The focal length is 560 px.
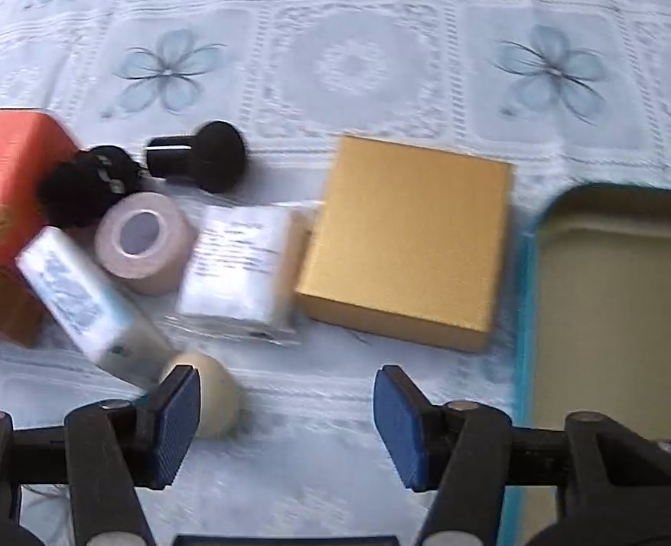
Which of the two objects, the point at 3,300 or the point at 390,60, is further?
the point at 390,60

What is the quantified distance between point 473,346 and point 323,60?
20.5cm

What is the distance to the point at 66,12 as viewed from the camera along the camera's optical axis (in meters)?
0.402

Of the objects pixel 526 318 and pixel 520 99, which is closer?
pixel 526 318

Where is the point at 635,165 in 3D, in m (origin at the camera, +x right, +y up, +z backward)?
(0.177, 0.061, -0.299)

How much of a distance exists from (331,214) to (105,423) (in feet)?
0.617

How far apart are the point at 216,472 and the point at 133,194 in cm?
15.4

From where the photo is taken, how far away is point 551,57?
1.095 feet

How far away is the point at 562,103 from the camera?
0.319 meters

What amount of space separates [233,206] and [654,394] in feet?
0.806

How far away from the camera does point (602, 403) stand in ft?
0.826

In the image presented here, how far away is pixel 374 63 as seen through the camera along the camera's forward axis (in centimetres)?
34.3

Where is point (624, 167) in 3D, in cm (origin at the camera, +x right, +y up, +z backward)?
(16.9, 5.9, -30.0)

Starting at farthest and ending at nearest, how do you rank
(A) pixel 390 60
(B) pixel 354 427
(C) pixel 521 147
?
(A) pixel 390 60, (C) pixel 521 147, (B) pixel 354 427

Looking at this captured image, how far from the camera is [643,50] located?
33.1 cm

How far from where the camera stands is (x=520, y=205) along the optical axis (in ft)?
0.971

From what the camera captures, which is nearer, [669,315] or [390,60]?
[669,315]

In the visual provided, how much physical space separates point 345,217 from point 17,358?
0.202 metres

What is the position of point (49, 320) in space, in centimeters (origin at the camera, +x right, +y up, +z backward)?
(-16.2, -2.9, -29.7)

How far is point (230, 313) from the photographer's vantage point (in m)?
0.263

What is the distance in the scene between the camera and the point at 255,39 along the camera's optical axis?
0.362 m

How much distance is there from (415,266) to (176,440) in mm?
160

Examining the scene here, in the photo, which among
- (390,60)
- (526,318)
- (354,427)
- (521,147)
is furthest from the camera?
(390,60)
